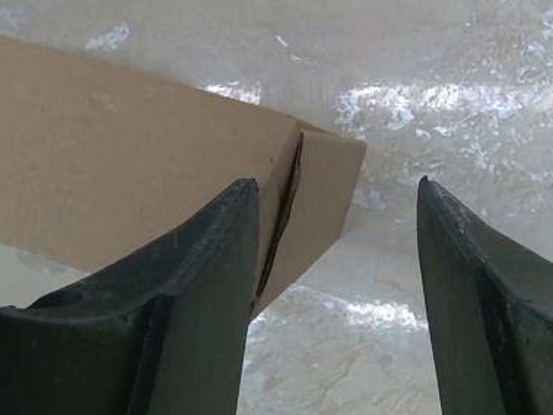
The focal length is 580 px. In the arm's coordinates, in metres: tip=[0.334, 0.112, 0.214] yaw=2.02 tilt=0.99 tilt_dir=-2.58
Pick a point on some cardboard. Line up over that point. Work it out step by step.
Cardboard: pixel (60, 157)
Spot straight below the gripper: (392, 187)
Offset right in the picture ≈ -0.086 m
Offset up in the picture ≈ 0.009 m
Picture right, in the arm's axes = (cos(yaw), sin(yaw)) = (cos(2.02), sin(2.02)) = (-0.434, 0.901)
Picture up, in the arm's axes = (-sin(yaw), cos(yaw)) = (-0.901, -0.434)
Move = offset right · picture right + offset up · picture up = -0.086 · (-0.434, 0.901) + 0.009 · (-0.901, -0.434) = (0.029, -0.081) m
New position = tip + move = (0.334, 0.112) + (0.029, -0.081) = (0.363, 0.031) m
Length of the move = √(0.029² + (-0.081)²) = 0.086 m
Lined up before moving (within 0.02 m)? 0.086 ≥ 0.02, so no
